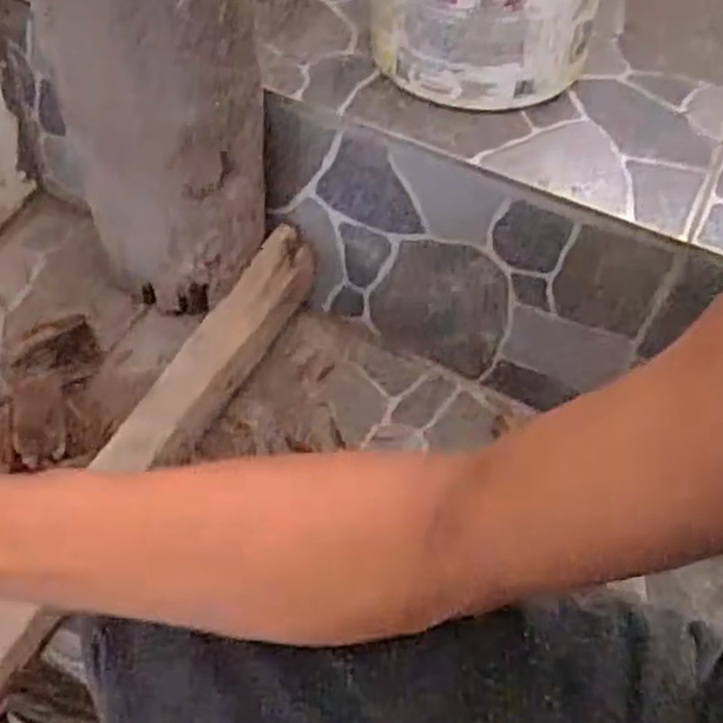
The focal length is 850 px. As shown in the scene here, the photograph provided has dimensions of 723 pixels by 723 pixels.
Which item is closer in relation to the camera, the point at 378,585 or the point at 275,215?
the point at 378,585

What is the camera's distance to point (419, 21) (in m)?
0.57

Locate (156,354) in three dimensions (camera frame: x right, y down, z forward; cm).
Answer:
(-18.1, -0.7, 74.8)

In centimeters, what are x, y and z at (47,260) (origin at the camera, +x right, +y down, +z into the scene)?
(-29.5, -9.6, 78.8)

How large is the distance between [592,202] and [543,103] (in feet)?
0.31

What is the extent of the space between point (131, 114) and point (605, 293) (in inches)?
14.09

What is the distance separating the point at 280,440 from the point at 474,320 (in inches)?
7.37

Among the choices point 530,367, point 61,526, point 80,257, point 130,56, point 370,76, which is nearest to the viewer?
point 61,526

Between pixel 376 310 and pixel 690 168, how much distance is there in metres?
0.28

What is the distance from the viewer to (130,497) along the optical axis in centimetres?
37.6

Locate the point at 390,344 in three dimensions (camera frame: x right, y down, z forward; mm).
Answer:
(26, -15, 759)

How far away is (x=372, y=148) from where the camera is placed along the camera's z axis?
24.03 inches

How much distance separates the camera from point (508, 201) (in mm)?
592

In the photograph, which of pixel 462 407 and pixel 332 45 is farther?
pixel 462 407

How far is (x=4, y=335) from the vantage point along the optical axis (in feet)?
2.50

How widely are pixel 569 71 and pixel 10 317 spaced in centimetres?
52.4

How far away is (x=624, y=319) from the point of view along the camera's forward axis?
618mm

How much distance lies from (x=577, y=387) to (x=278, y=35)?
364 mm

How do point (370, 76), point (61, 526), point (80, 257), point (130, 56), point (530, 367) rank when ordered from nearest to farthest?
point (61, 526)
point (130, 56)
point (370, 76)
point (530, 367)
point (80, 257)

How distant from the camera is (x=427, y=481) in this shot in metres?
0.39

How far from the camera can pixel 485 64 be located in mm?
579

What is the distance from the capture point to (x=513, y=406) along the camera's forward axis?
738mm
